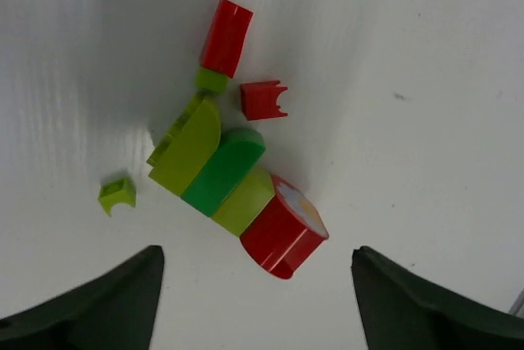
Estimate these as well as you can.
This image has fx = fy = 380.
<question>Looking at the gripper, is the larger red block at pixel x=221, y=53 off to its left or its right?</question>
<answer>Left.</answer>
<question>Robot, how far are your fingertips from the yellow-green brick at pixel x=253, y=192?</question>
<answer>2.1 inches.</answer>
<question>How far must the jaws travel forward to reach the level of the larger red block at pixel x=221, y=53?</question>
<answer>3.6 inches.</answer>
